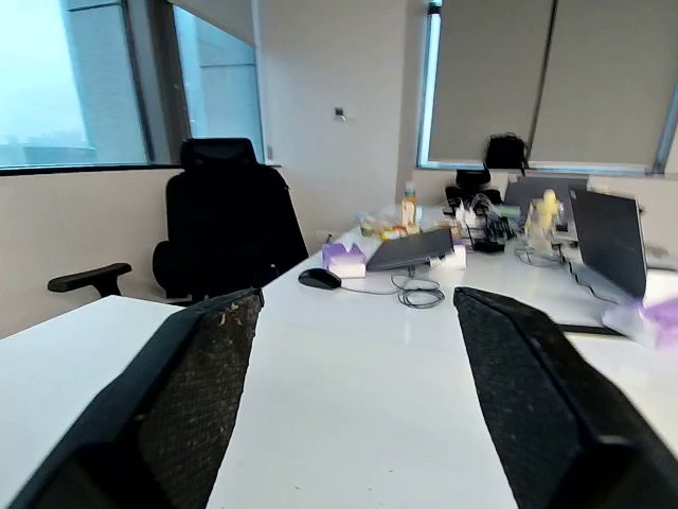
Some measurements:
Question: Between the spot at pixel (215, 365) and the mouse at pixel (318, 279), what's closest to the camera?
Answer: Going with the spot at pixel (215, 365).

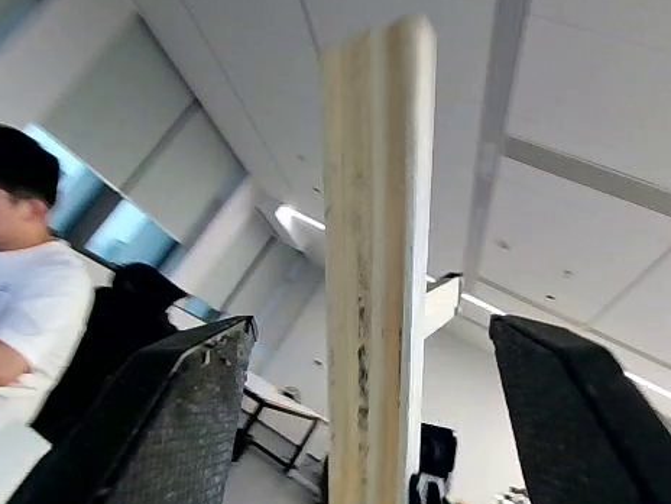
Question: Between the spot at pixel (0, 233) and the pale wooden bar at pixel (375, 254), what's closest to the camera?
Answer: Going with the pale wooden bar at pixel (375, 254).

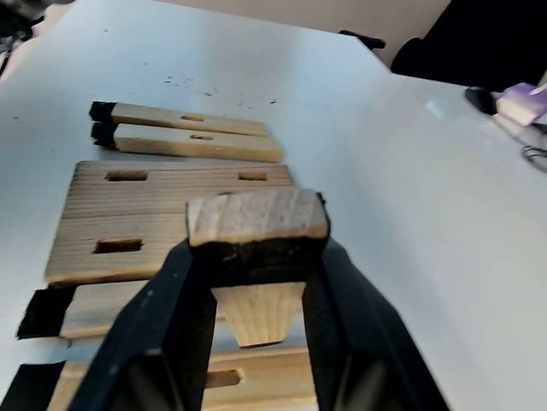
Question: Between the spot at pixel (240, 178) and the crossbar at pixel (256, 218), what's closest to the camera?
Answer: Going with the crossbar at pixel (256, 218).

